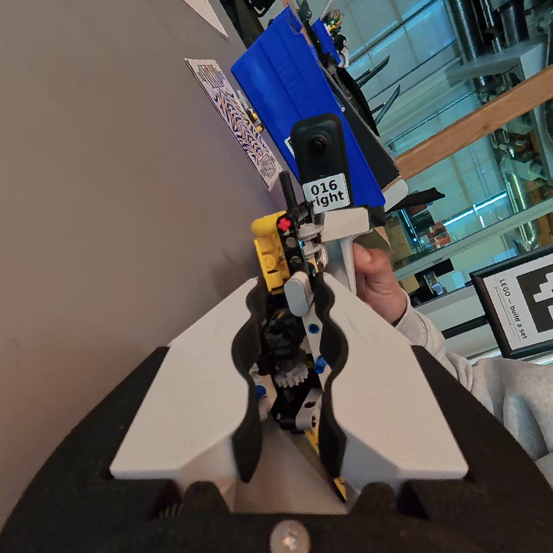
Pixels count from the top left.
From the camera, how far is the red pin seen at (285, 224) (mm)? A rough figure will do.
Its depth is about 142 millimetres.
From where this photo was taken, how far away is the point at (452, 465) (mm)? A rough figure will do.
Maybe 59 millimetres.
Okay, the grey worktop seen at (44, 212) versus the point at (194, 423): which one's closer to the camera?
the point at (194, 423)
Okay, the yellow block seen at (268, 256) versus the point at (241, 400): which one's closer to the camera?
The point at (241, 400) is in front.
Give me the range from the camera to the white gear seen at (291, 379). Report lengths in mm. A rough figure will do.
155 millimetres or so.
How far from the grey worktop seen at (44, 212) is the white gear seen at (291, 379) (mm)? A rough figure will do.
Roughly 122 millimetres in a straight line.
